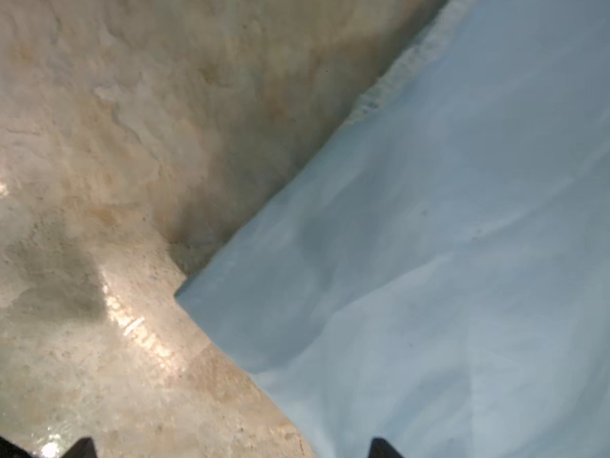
(1) How far off is the shirt near <494, 258> from whoever took this picture? Answer in mm. A rough figure will do. Leave out the unit.
Solution: 167
(2) Could you estimate how far the spot at <503, 223> is from the camera? Answer in mm. A rough figure will do. Leave out the unit.
Solution: 162
(3) Given the spot at <146, 416> and the spot at <551, 62>, return the one closer to the camera.
Solution: spot at <146, 416>
(4) Is the spot at <395, 28> nearer the camera than the spot at <41, 323>, or is it the reverse?
Solution: spot at <41, 323>
(5) how far apart the spot at <146, 416> and the shirt near <494, 258>
Answer in mm. A rough figure will do. Leave out the unit.
Solution: 158
(6) Distance of the spot at <94, 68> from the lens? Answer in mm. A rough figure will do. Leave out the unit.
Solution: 84
